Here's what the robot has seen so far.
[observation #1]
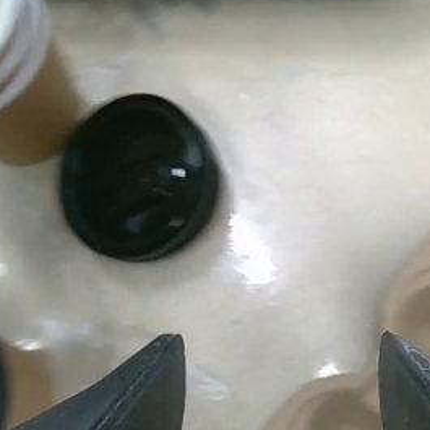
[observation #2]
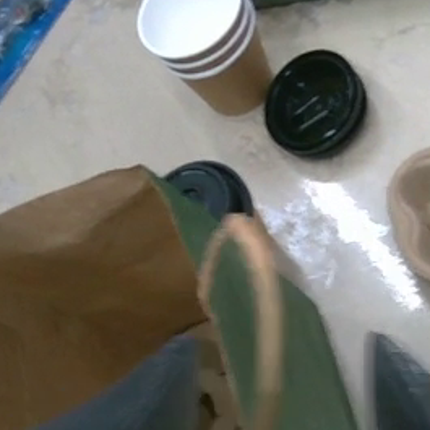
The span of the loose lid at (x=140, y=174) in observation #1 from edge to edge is 9 cm.
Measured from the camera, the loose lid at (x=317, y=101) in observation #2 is 55 cm away.
